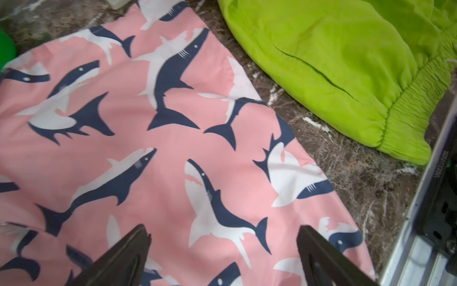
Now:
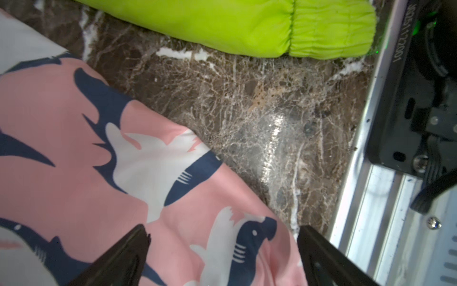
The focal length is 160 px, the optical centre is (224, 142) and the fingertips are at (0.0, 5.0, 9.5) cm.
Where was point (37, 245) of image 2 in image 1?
[209, 190]
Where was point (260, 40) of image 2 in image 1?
[366, 136]
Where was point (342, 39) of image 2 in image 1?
[412, 153]
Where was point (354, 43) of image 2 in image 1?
[418, 157]
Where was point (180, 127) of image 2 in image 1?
[312, 160]
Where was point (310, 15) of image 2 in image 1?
[394, 135]
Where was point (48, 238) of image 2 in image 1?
[215, 188]
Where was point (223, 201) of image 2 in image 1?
[327, 212]
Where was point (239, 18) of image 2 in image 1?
[358, 122]
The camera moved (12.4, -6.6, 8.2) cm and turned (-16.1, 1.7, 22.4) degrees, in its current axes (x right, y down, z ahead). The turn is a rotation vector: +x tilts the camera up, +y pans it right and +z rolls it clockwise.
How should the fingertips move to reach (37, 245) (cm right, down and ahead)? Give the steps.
Match in image 1: (209, 190)
Lens distortion: small
With the camera's turn undone = (209, 190) rotated by (16.1, -1.7, -22.4) degrees = (215, 148)
Shift in x = 215 - 37 = 178 px
Pixels from centre = 215 - 224 = -9 px
Depth = (focal length × move right - pixels from centre × move ahead) / shift = (160 × 12.4 - (-9) × 8.2) / 178 = (1984 - (-73.8)) / 178 = 2057.8 / 178 = 11.6 cm
Right of the camera ≈ -13.6 cm
Down from the camera ≈ 7.1 cm
Offset = (right, down, depth) - fingertips = (-13.6, 7.1, 11.6) - (0.0, 5.0, 9.5) = (-13.6, 2.1, 2.1) cm
Between the fingers? no
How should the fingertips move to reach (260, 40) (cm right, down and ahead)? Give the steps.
Match in image 1: (366, 136)
Lens distortion: small
With the camera's turn undone = (366, 136) rotated by (16.1, -1.7, -22.4) degrees = (349, 33)
Shift in x = 349 - 260 = 89 px
Pixels from centre = 349 - 224 = 125 px
Depth = (focal length × move right - pixels from centre × move ahead) / shift = (160 × 12.4 - 125 × 8.2) / 89 = (1984 - 1025) / 89 = 959 / 89 = 10.8 cm
Right of the camera ≈ 2.4 cm
Down from the camera ≈ -6.4 cm
Offset = (right, down, depth) - fingertips = (2.4, -6.4, 10.8) - (0.0, 5.0, 9.5) = (2.4, -11.4, 1.3) cm
Between the fingers? no
